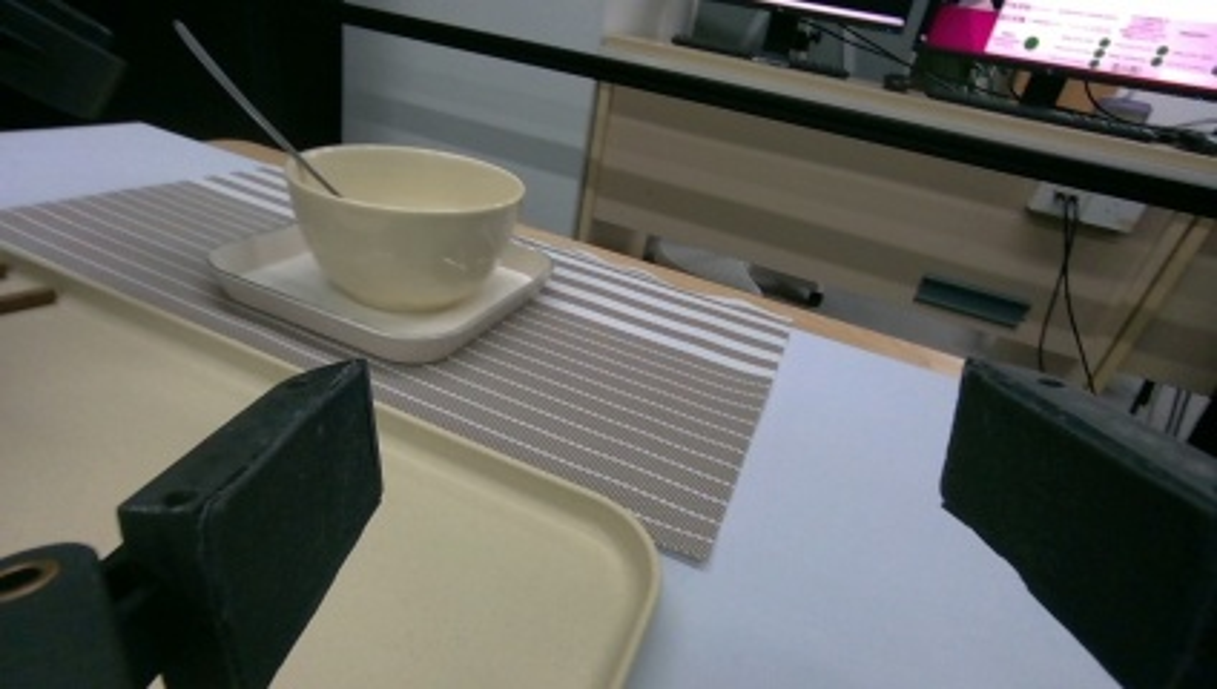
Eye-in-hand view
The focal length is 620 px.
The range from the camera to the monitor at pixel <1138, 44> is 49 in.
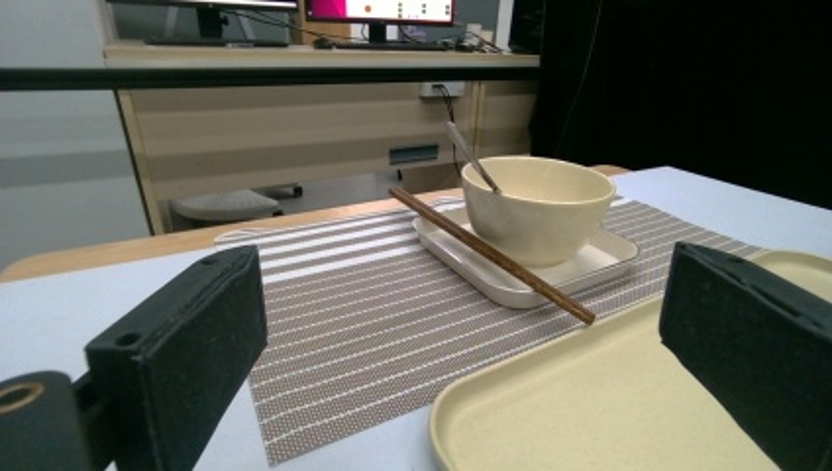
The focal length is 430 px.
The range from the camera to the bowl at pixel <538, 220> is 12 in.
